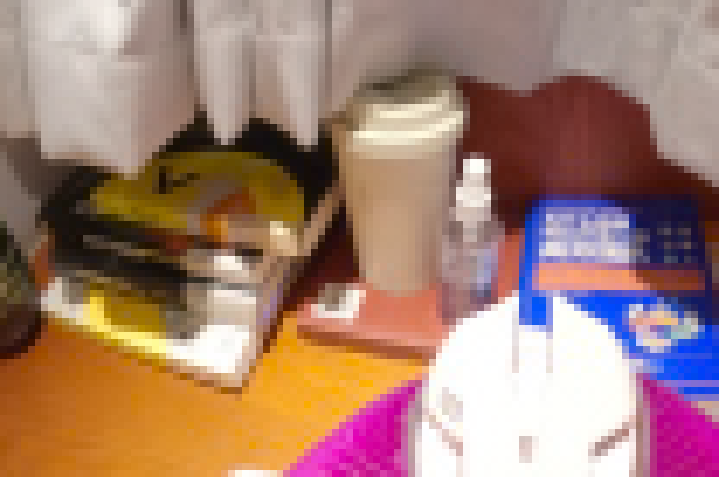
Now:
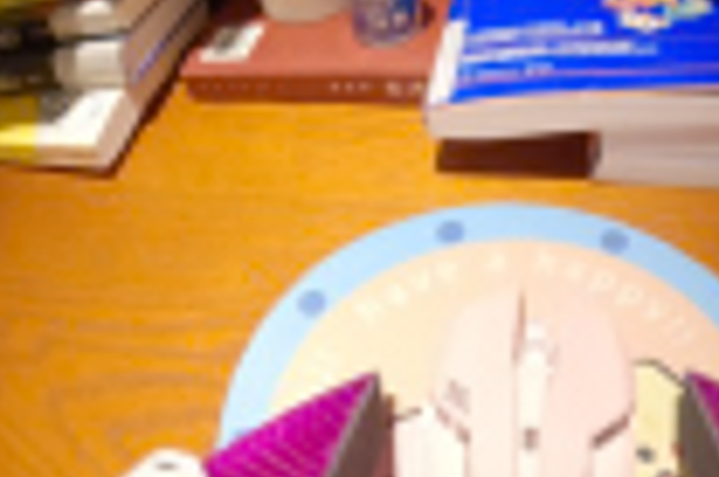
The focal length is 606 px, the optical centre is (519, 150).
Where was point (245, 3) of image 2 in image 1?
[344, 262]
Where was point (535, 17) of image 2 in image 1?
hidden
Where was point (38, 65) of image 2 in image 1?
[164, 285]
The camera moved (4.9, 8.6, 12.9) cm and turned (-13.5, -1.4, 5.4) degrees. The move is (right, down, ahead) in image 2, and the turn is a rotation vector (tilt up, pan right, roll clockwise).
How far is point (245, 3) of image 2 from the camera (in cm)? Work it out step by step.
Match in image 1: (344, 262)
Lens distortion: too large to triangulate
Estimated depth ≈ 35.2 cm
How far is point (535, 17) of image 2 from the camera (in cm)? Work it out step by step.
Match in image 1: hidden, so can't triangulate
Estimated depth ≈ 28.6 cm
